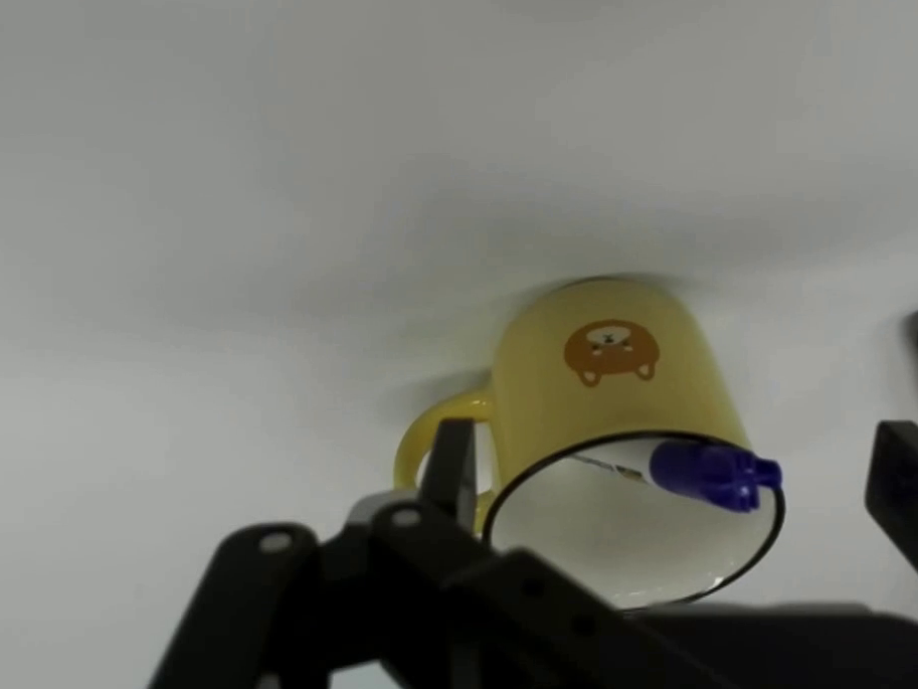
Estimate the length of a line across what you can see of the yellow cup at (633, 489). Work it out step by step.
True size ≈ 11.4 cm
Opposite edges: (496, 352), (727, 582)
Size in pixels = √((727 − 496)² + (582 − 352)²) = 326 px
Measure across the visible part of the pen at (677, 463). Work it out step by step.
True size ≈ 1.6 cm
Opposite edges: (668, 491), (685, 440)
Size in pixels = √((685 − 668)² + (491 − 440)²) = 54 px
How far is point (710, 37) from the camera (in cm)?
21.8
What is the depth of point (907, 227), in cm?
26.7
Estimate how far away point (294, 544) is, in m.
0.107
